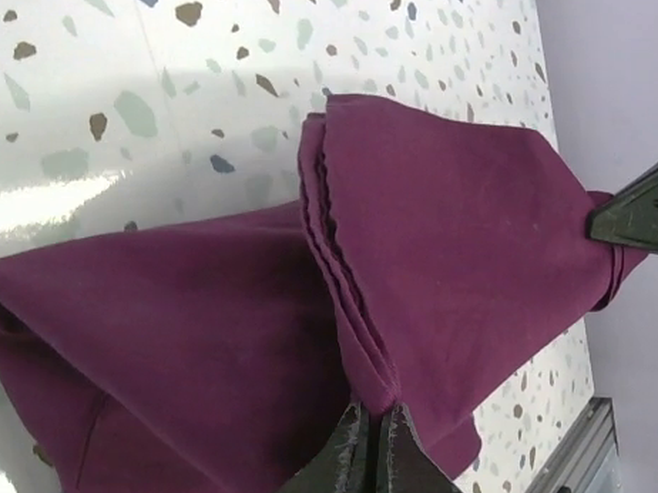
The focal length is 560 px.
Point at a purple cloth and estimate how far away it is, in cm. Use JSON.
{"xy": [180, 362], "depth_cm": 17.9}
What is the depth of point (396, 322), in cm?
18.6
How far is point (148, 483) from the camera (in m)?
0.247
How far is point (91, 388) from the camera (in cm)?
23.5
